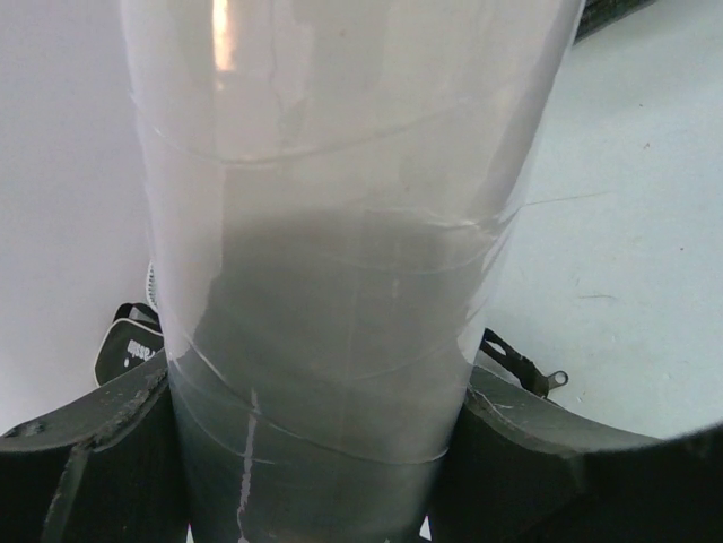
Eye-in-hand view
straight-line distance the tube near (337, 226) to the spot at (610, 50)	39.9 centimetres
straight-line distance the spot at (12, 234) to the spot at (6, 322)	11.2 centimetres
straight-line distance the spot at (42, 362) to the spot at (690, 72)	72.2 centimetres
